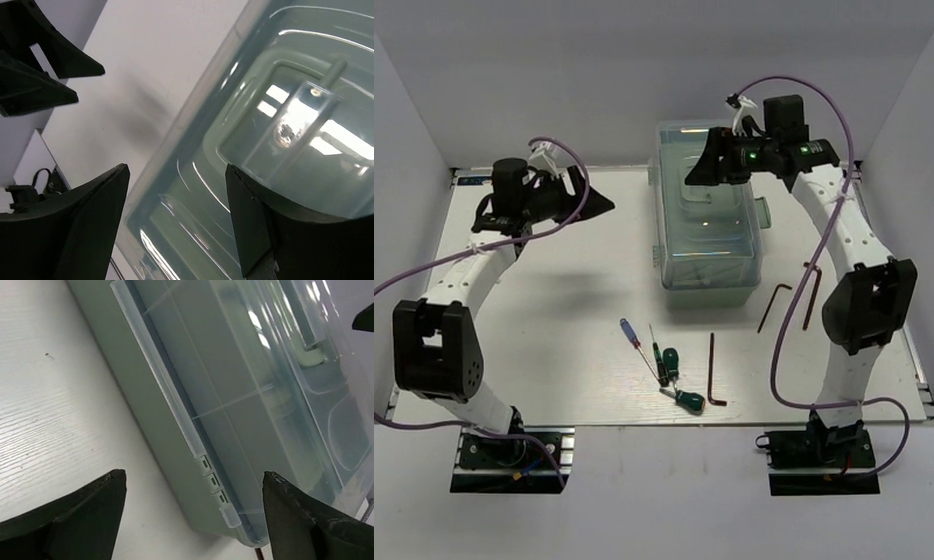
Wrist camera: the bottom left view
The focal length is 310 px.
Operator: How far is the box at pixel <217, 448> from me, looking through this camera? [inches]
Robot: The box at pixel <217, 448> is at a depth of 10.8 in.
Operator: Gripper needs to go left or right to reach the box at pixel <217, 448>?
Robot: To line up with the box at pixel <217, 448>, the gripper must shift right.
